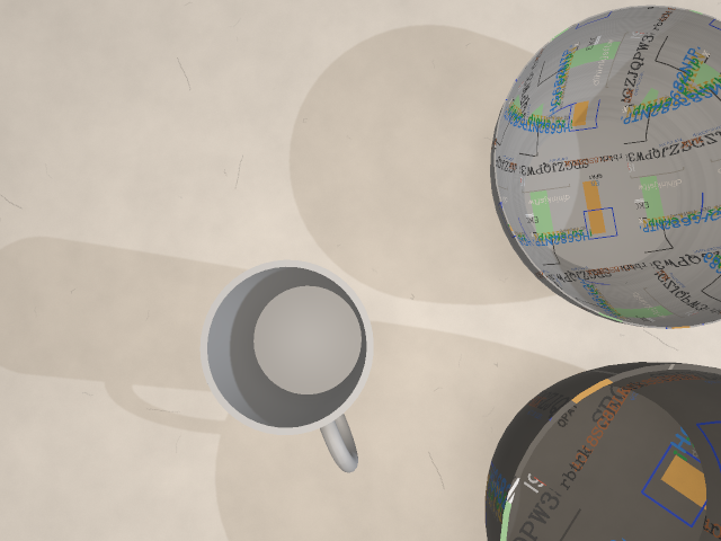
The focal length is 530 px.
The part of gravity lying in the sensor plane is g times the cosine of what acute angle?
84 degrees.
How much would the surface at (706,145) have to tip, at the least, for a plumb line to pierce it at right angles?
50 degrees.
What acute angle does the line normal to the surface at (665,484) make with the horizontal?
90 degrees.
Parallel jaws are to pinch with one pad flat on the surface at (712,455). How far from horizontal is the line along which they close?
22 degrees.
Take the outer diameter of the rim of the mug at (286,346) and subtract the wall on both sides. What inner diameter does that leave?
90mm.
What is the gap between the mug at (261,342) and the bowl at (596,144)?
106mm.
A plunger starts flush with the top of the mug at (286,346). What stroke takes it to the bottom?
115mm.
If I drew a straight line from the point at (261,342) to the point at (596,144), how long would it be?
311mm.
